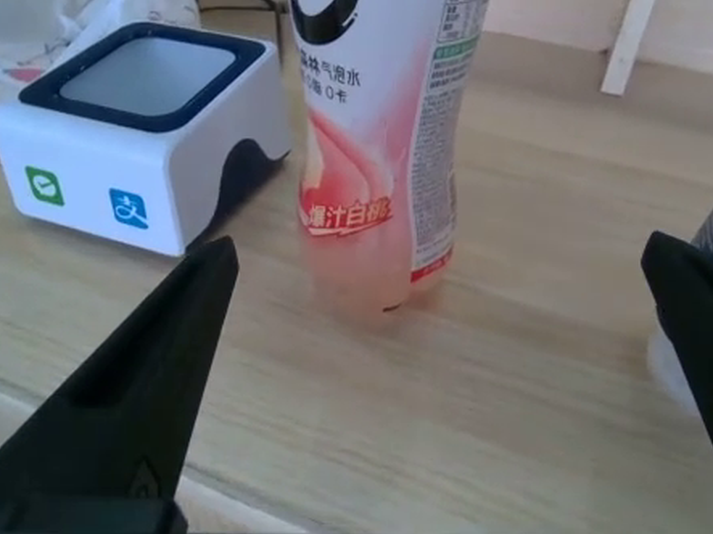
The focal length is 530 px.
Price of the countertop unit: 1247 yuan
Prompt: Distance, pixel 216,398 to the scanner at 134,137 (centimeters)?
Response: The direct distance between pixel 216,398 and the scanner at 134,137 works out to 11.2 centimetres.

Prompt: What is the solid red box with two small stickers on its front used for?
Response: The box with two small stickers on its front is white with a dark rim, not red, and it looks like a payment code scanner.

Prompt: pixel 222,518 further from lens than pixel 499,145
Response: no

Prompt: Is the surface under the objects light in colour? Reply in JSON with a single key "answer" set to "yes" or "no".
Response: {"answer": "yes"}

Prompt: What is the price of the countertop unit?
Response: The countertop unit costs 1247 yuan.

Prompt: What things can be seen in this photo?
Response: There is a pink drink bottle, a white box-shaped scanner with a dark rim, part of another object at the right edge, and two black gripper fingers, with a light wood-look surface below.

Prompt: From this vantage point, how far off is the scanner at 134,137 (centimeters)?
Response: From where the picture was taken, the scanner at 134,137 is about 22.7 centimetres away.

